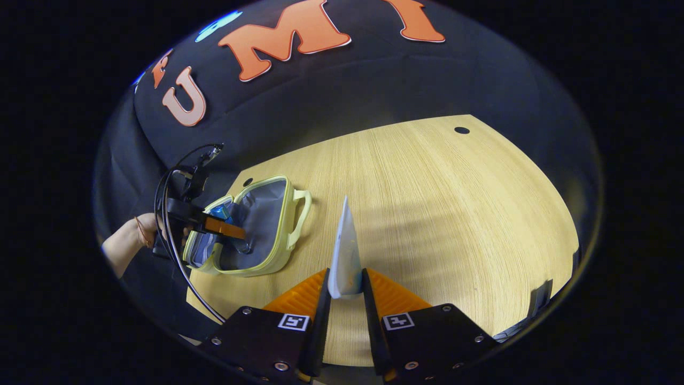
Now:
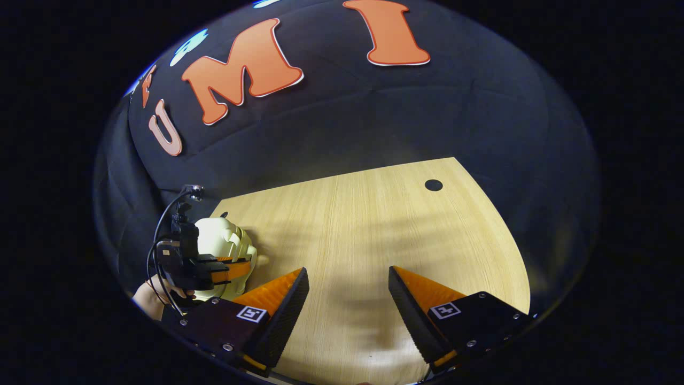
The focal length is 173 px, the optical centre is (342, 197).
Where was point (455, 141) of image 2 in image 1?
[469, 101]
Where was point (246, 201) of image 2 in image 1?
[273, 164]
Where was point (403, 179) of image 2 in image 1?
[434, 127]
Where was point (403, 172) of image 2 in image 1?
[432, 123]
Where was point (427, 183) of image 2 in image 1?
[456, 129]
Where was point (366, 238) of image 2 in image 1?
[421, 169]
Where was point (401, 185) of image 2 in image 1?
[435, 131]
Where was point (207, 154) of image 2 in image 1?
[236, 114]
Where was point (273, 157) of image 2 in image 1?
[312, 110]
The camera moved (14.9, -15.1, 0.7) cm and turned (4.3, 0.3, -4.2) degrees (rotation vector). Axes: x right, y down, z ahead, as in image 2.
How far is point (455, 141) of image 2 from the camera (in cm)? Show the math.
Same point in image 1: (469, 101)
Lens distortion: too large to triangulate
Depth ≈ 46.2 cm
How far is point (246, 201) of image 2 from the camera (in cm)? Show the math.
Same point in image 1: (273, 164)
Lens distortion: too large to triangulate
Depth ≈ 67.7 cm
